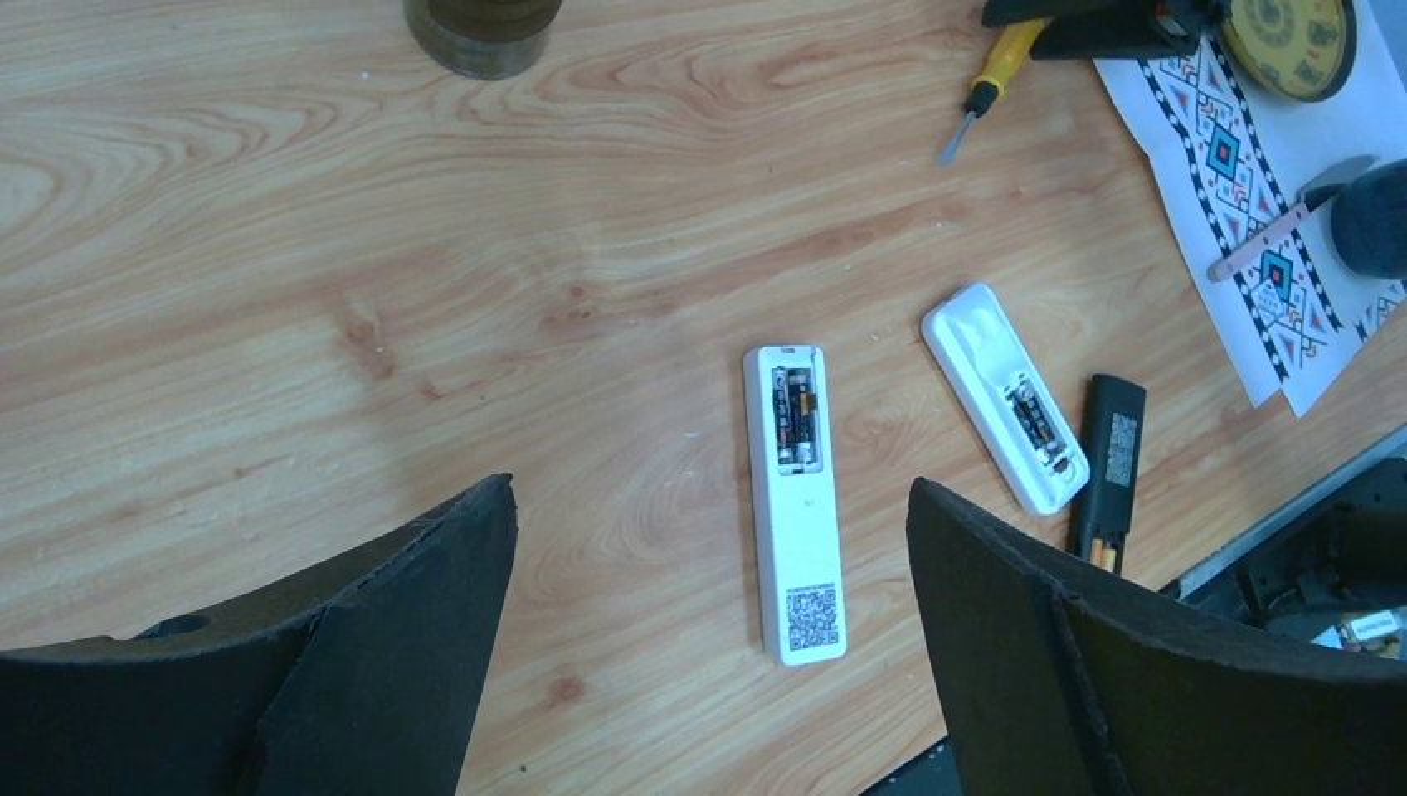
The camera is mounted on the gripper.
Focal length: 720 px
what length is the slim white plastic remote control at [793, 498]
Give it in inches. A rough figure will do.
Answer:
Roughly 6 in
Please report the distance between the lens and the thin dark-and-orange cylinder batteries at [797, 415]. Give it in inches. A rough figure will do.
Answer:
Roughly 13 in
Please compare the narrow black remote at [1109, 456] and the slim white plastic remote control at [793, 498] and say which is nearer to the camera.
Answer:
The slim white plastic remote control
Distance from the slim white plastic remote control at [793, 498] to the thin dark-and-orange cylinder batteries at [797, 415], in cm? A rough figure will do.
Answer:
Roughly 4 cm
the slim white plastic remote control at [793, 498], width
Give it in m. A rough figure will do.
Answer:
Roughly 0.04 m
